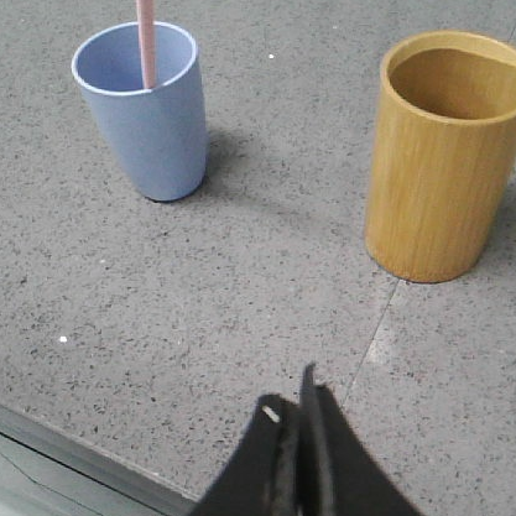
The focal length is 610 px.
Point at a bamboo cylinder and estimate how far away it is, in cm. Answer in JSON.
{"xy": [458, 90], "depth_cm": 36.2}
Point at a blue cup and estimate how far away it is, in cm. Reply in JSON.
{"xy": [154, 128], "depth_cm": 38.4}
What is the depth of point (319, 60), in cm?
55.5
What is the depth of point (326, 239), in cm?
42.4
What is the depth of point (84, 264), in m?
0.421
